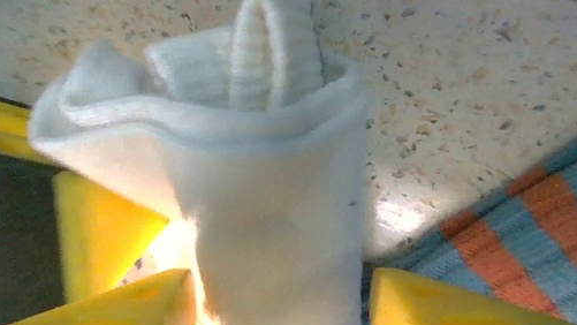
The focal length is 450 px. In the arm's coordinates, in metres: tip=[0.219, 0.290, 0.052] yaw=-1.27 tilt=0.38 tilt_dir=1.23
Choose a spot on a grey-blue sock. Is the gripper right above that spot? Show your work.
Grey-blue sock: pixel (574, 229)
Spot straight below the gripper: (298, 261)
Error right in the image ≈ 0.061 m
Error up in the image ≈ 0.006 m
Image right, in the arm's axes = (cos(yaw), sin(yaw)) = (cos(-1.27), sin(-1.27)) = (0.296, -0.955)
Image up, in the arm's axes = (-sin(yaw), cos(yaw)) = (0.955, 0.296)
Move = error right × image right + error up × image up = 0.061 × (0.296, -0.955) + 0.006 × (0.955, 0.296) = (0.024, -0.056) m
Target = tip + move = (0.219, 0.290) + (0.024, -0.056) = (0.243, 0.234) m
Length of the move = √(0.024² + (-0.056)²) = 0.061 m
Lined up (within 0.02 m)? 0.061 ≥ 0.02, so no
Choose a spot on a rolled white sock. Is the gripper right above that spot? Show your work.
Rolled white sock: pixel (251, 189)
Spot straight below the gripper: (298, 261)
Error right in the image ≈ -0.009 m
Error up in the image ≈ 0.019 m
Image right, in the arm's axes = (cos(yaw), sin(yaw)) = (cos(-1.27), sin(-1.27)) = (0.296, -0.955)
Image up, in the arm's axes = (-sin(yaw), cos(yaw)) = (0.955, 0.296)
Move = error right × image right + error up × image up = -0.009 × (0.296, -0.955) + 0.019 × (0.955, 0.296) = (0.015, 0.014) m
Target = tip + move = (0.219, 0.290) + (0.015, 0.014) = (0.234, 0.304) m
Length of the move = √(0.015² + 0.014²) = 0.021 m
Lined up (within 0.02 m)? 0.021 ≥ 0.02, so no
